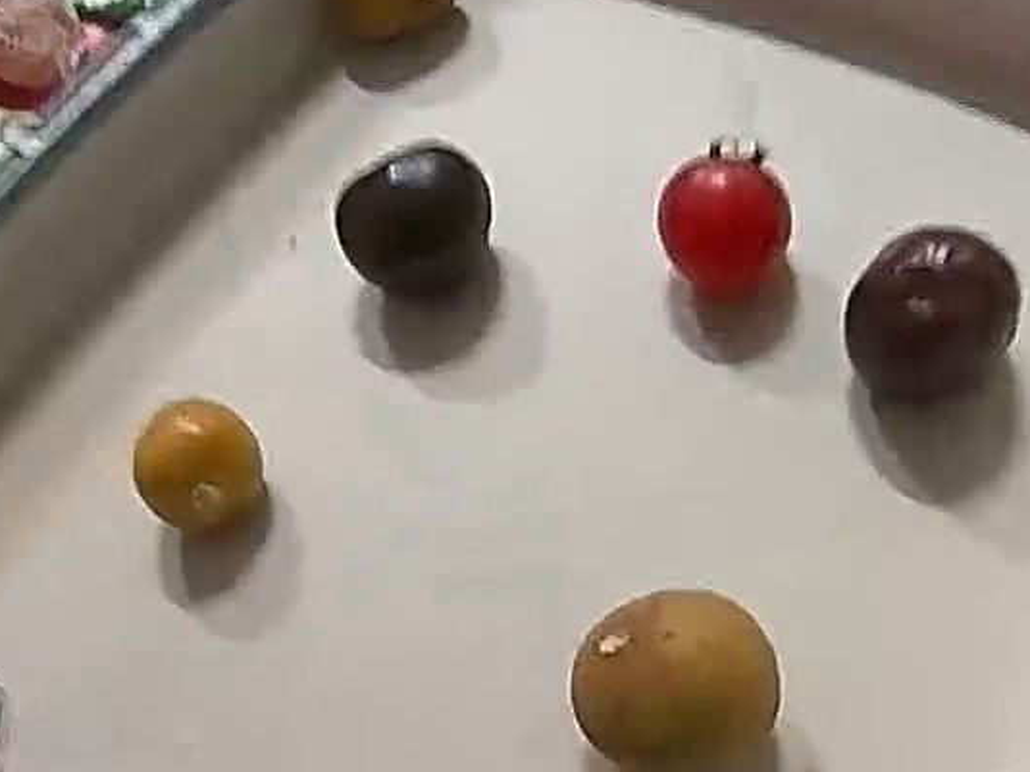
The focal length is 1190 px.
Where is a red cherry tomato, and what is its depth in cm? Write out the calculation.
Position in the image: (721, 212)
Opposite edges: (687, 166), (763, 280)
Size in pixels = √((763 - 687)² + (280 - 166)²) = 137 px
Actual size ≈ 2.2 cm
Depth = focal length · actual size / size in pixels = 1190 · 2.2 / 137 = 19.1 cm
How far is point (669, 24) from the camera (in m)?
0.233
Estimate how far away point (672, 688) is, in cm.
14.5
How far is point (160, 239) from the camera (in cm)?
24.1
